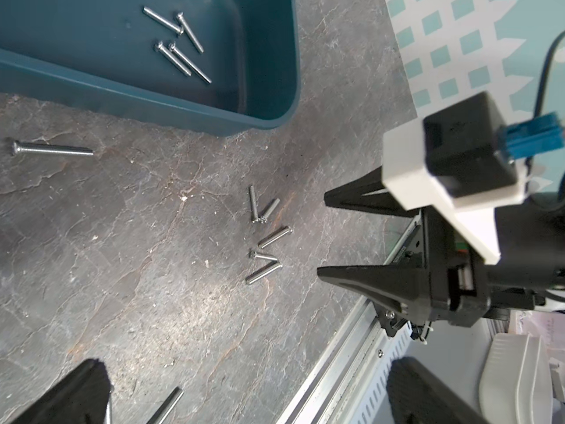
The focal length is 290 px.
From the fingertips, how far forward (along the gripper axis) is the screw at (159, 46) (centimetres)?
19.7 cm.
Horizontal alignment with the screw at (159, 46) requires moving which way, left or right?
Left.
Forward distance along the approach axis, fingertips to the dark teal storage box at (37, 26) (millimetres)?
150 mm.
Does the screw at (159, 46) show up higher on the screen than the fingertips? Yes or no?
Yes.
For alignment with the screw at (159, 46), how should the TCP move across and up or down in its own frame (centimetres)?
Left by 6.5 cm / up by 9.2 cm.
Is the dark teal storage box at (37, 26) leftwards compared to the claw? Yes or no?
Yes.
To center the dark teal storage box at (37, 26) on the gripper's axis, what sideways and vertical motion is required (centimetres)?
Left by 12.9 cm / up by 10.2 cm.
